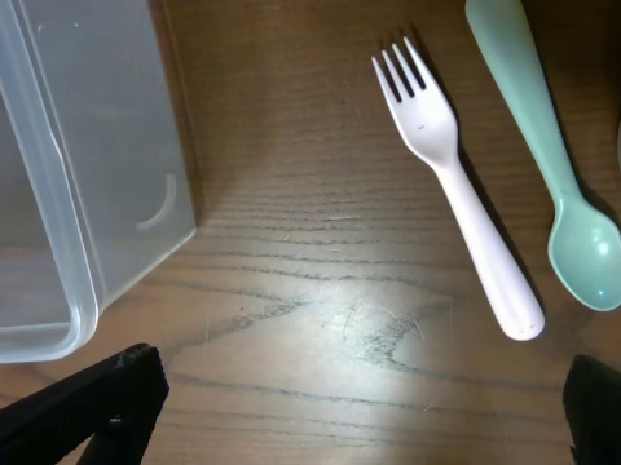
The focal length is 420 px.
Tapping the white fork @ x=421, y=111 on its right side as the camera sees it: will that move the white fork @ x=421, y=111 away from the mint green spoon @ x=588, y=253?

yes

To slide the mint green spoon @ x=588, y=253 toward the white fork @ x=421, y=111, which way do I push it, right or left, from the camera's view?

left

